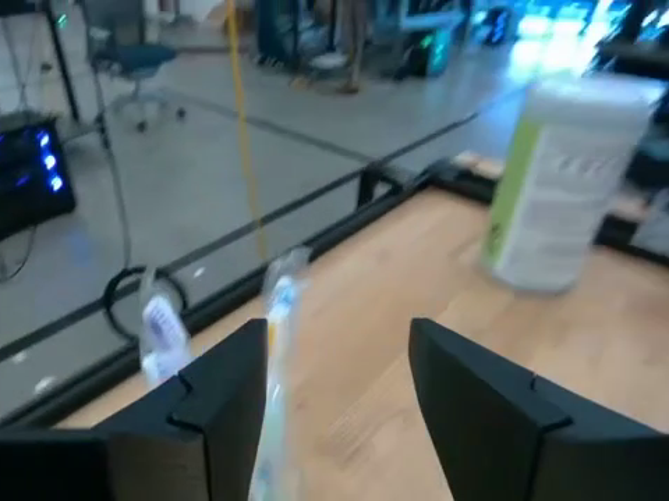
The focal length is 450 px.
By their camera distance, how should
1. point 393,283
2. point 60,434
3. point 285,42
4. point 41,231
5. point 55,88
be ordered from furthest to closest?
point 285,42, point 55,88, point 41,231, point 393,283, point 60,434

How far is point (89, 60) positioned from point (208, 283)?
7.037 ft

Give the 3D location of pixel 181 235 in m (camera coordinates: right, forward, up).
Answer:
(-0.727, 2.095, 0.069)

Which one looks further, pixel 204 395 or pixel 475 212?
pixel 475 212

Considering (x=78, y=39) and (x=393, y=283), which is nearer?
(x=393, y=283)

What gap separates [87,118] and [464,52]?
433.0 cm

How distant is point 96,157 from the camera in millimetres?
2785

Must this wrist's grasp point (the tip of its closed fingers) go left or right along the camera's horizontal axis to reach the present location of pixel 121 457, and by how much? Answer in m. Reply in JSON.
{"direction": "left", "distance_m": 0.018}

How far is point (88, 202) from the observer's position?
2312 mm

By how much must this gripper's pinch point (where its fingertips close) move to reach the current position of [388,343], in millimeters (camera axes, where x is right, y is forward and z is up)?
(50, 328, -69)

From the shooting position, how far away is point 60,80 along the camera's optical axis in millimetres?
2757

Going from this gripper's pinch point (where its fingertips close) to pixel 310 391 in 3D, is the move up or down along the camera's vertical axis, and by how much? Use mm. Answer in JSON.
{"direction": "down", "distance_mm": 100}

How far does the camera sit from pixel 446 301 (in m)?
0.50

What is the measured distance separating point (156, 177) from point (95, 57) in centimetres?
113.7

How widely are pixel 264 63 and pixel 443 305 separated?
4.82m

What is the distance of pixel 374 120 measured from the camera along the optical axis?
3586 mm

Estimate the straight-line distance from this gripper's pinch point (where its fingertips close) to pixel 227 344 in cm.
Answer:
3.1

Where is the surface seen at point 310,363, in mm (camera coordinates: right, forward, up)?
(-23, 408, -103)

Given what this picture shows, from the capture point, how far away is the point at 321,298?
1.596 feet

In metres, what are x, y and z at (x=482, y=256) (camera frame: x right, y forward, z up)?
(0.173, 0.547, -0.008)

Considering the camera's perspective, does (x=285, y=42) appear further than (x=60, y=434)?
Yes

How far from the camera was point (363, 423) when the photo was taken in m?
0.36

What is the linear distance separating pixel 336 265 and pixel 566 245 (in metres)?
0.24

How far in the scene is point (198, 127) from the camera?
10.804 ft

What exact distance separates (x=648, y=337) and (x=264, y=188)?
2.23 metres

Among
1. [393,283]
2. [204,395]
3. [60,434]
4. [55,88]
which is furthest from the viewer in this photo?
[55,88]

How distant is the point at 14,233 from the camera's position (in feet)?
6.66
